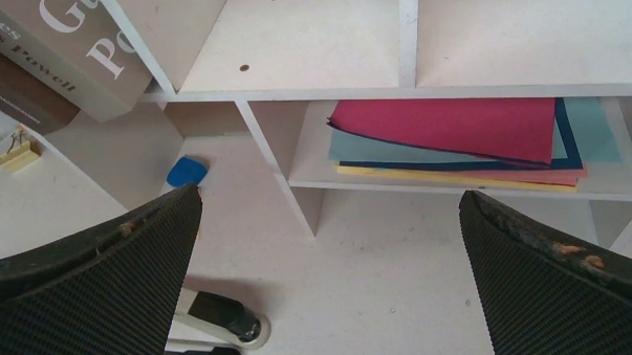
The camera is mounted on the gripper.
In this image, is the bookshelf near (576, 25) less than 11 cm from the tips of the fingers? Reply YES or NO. NO
